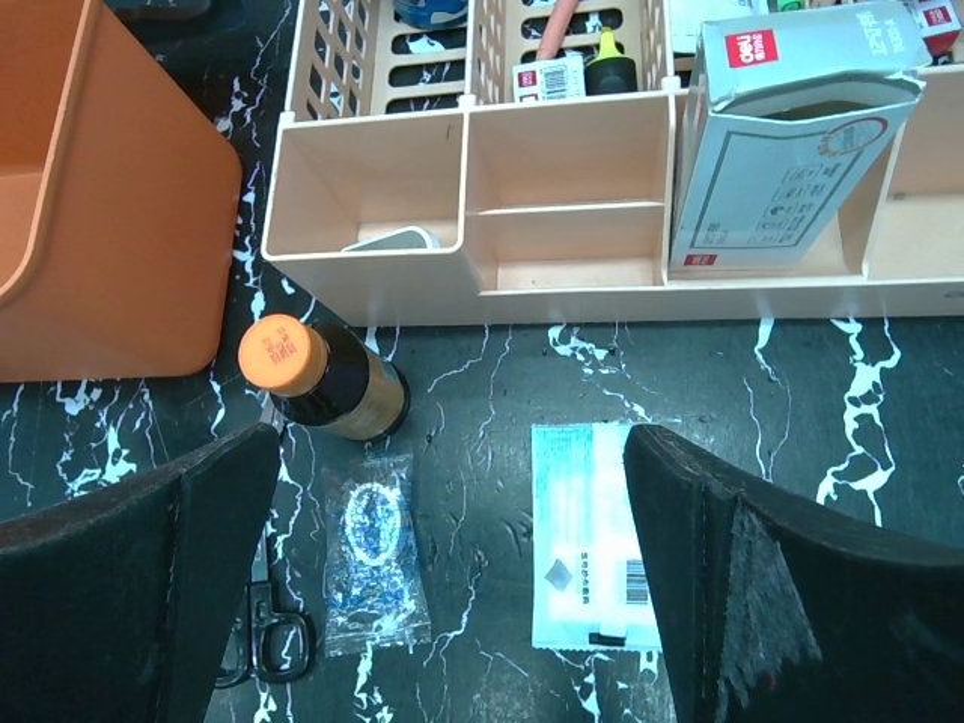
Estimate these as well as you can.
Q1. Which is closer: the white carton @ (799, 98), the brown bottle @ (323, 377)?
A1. The white carton.

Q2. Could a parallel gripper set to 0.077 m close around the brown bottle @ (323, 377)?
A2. Yep.

